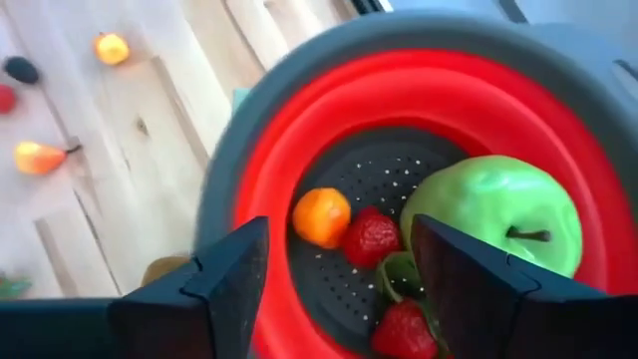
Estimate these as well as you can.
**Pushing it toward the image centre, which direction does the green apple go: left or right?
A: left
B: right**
A

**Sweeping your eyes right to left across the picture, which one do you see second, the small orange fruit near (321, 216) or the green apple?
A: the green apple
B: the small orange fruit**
B

